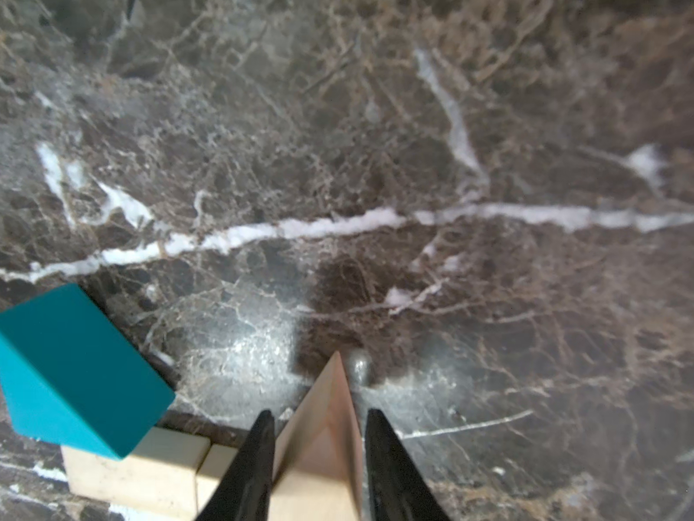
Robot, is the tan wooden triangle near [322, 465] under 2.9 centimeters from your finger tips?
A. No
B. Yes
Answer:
B
